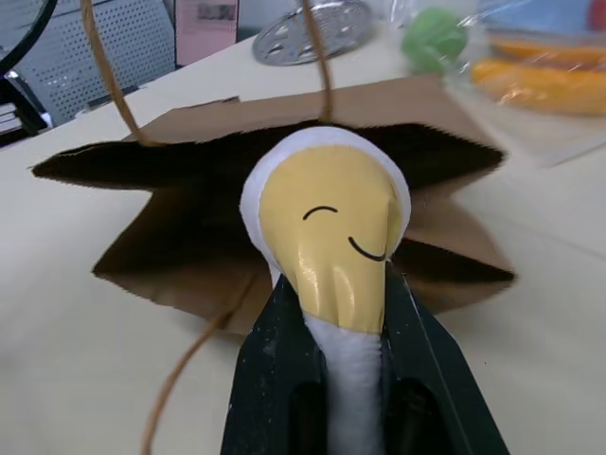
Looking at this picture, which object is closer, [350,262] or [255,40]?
[350,262]

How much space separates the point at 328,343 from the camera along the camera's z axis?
2.46 inches

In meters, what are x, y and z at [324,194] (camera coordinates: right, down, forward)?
(0.005, -0.007, 0.075)

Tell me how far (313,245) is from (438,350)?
2.7 cm

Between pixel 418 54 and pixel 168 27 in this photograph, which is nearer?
pixel 418 54

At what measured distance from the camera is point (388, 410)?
0.060 metres

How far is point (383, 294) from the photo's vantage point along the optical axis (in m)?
0.068

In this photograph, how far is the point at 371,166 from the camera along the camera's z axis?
0.082m

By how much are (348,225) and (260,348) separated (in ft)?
0.089

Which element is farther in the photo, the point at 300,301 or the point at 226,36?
the point at 226,36

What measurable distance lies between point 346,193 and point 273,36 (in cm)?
64.8

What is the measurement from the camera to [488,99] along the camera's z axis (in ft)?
1.239

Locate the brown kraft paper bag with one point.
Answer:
(189,190)

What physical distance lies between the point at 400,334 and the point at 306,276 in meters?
0.019

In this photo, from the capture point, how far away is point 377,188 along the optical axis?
0.077 m

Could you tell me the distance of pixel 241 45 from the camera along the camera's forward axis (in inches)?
26.27

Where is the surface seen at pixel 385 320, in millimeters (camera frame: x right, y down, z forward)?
(15, 16, 65)

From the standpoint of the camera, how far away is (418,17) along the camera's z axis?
1.367 ft
